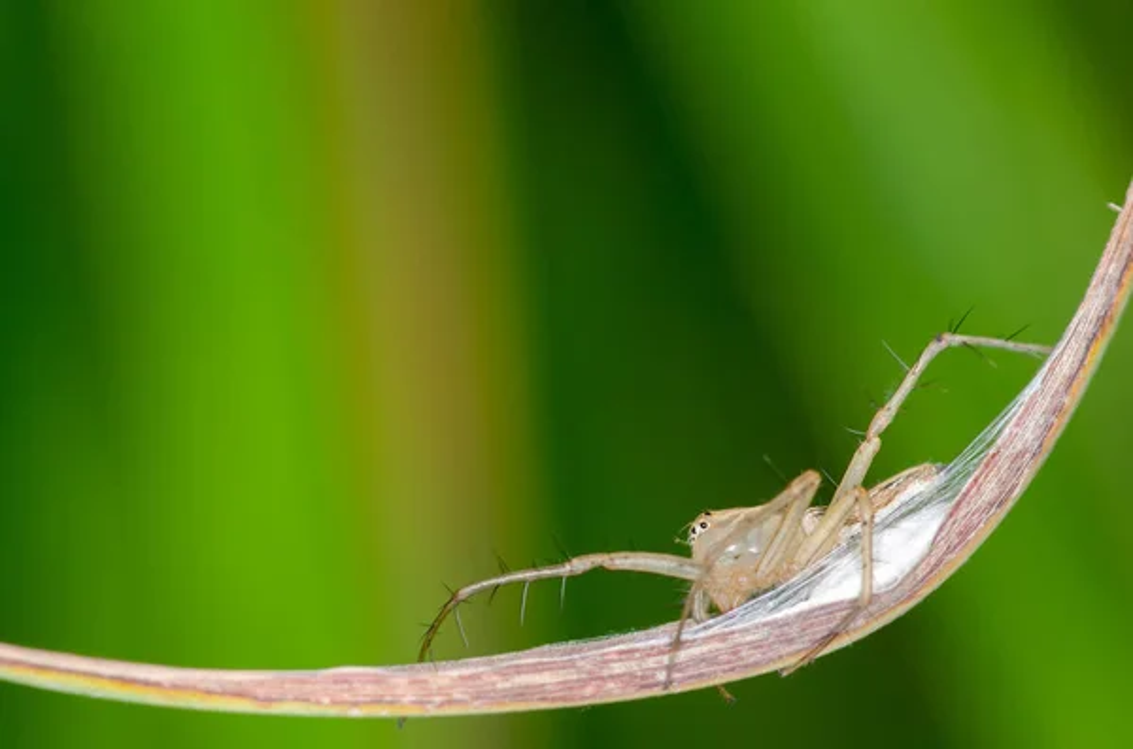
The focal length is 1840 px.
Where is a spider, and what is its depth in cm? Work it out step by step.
Position in the image: (763, 529)
Edge pixels: (423, 659), (1047, 353)
Span in the image = sqrt((1047 - 423)^2 + (659 - 353)^2) = 695 px
Actual span: about 2.1 cm
Depth = focal length * actual span / span in the image = 1840 * 2.1 / 695 = 5.6 cm
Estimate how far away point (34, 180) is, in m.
0.05
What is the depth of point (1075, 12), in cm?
5.3
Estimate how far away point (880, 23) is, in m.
0.05
